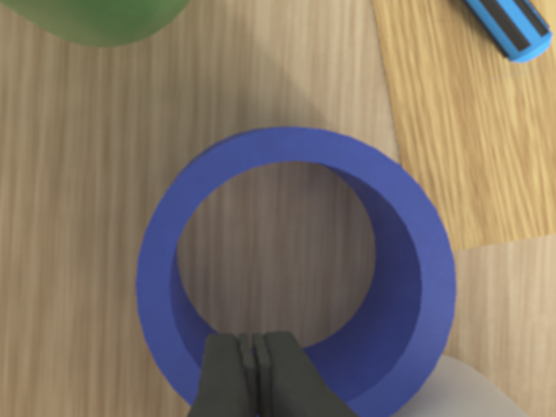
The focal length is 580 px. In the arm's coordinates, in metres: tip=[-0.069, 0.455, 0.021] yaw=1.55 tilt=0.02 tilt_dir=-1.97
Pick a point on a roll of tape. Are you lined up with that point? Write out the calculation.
Roll of tape: at (391, 305)
Going straight down, the gripper lands at: (230, 259)
Gap right in the picture ≈ 0.052 m
Gap up in the picture ≈ -0.012 m
Picture right, in the arm's axes = (cos(yaw), sin(yaw)) = (cos(1.55), sin(1.55)) = (0.021, 1.000)
Picture up, in the arm's axes = (-sin(yaw), cos(yaw)) = (-1.000, 0.021)
Move = gap right × picture right + gap up × picture up = 0.052 × (0.021, 1.000) + (-0.012) × (-1.000, 0.021) = (0.013, 0.052) m
Target = tip + move = (-0.069, 0.455) + (0.013, 0.052) = (-0.056, 0.507) m
Distance to move = √(0.013² + 0.052²) = 0.054 m
Lined up (within 0.02 m)? 0.054 ≥ 0.02, so no
